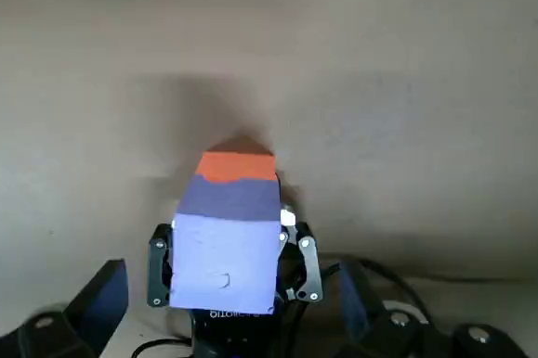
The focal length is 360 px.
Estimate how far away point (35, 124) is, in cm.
30.0
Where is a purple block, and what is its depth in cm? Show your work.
Location: (224, 260)
Edges: (173, 258), (277, 262)
Span in pixels = sqrt((277 - 173)^2 + (262 - 258)^2) = 104 px
Actual span ≈ 5.7 cm
Depth = focal length * actual span / span in pixels = 360 * 5.7 / 104 = 19.7 cm
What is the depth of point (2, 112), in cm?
29.8
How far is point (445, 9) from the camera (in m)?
0.266
